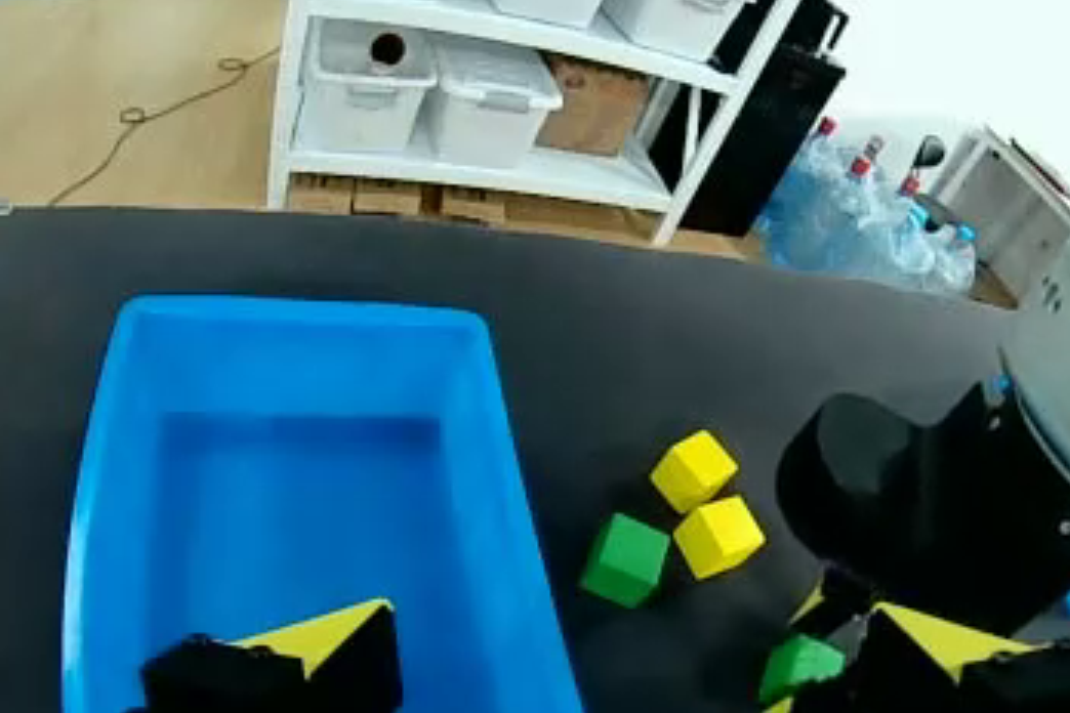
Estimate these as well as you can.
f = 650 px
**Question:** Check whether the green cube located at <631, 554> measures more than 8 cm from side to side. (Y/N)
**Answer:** N.

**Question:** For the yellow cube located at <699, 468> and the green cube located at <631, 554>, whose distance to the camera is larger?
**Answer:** yellow cube

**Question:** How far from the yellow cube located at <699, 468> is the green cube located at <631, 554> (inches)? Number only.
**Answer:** 2.8

